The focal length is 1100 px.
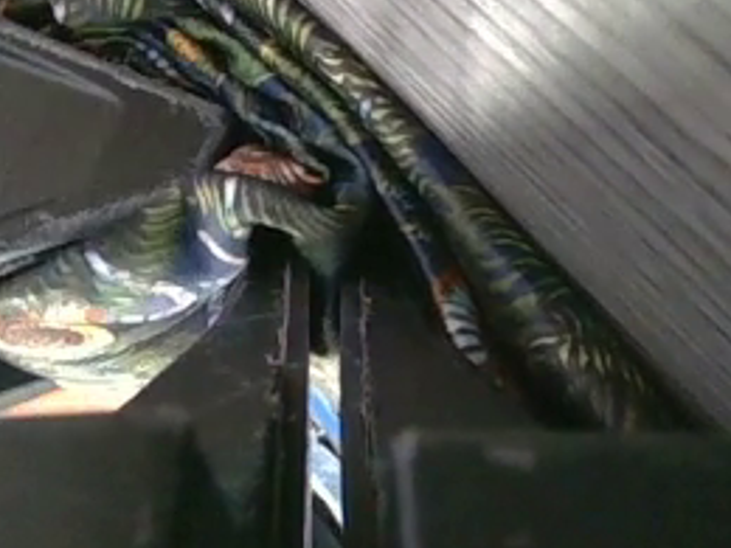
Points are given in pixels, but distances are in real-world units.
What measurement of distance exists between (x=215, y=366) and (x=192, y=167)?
0.132ft

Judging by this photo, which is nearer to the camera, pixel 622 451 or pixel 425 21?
pixel 622 451

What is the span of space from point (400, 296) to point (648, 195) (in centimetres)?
4.0

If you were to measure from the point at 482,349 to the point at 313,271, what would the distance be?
2.5cm

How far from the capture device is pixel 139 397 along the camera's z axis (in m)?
0.091

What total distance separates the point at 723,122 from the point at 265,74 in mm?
70

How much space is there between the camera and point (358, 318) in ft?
0.363

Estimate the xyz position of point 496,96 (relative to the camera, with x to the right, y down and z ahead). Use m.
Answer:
(0.011, -0.015, 0.092)

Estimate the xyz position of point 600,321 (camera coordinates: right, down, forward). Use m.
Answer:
(0.022, 0.004, 0.105)

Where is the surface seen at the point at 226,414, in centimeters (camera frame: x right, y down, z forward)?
(-1.1, 1.1, 8.6)

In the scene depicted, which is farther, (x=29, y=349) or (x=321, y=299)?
(x=29, y=349)

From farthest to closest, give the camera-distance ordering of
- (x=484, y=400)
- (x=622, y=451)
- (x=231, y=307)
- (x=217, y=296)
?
(x=217, y=296), (x=231, y=307), (x=484, y=400), (x=622, y=451)

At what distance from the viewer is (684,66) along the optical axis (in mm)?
66

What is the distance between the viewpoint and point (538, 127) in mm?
89

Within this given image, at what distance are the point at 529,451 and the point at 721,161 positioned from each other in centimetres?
4.1

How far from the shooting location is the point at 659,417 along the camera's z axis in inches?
4.05

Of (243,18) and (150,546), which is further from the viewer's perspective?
(243,18)

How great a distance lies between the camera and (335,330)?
0.354 ft

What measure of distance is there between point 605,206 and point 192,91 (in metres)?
0.066

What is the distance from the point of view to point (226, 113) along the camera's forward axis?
132 millimetres

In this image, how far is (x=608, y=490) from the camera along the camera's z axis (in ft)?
0.114

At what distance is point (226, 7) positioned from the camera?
0.127 meters

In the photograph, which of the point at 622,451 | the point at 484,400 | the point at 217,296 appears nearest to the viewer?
the point at 622,451
